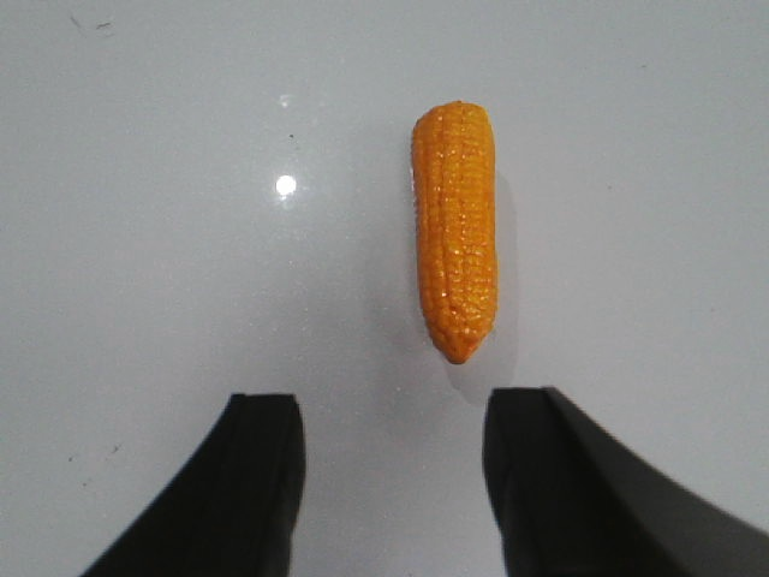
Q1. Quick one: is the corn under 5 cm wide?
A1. Yes

